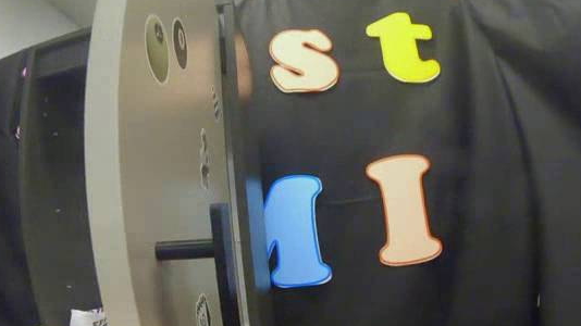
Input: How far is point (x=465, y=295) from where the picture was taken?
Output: Approximately 29.3 in.
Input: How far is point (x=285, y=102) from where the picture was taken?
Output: Approximately 34.7 in.
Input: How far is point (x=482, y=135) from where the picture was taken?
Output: Approximately 32.5 in.
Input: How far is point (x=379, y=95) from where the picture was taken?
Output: Approximately 34.4 in.
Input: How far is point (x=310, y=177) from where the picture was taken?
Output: Approximately 32.7 in.
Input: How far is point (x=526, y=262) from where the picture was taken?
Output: Approximately 29.3 in.
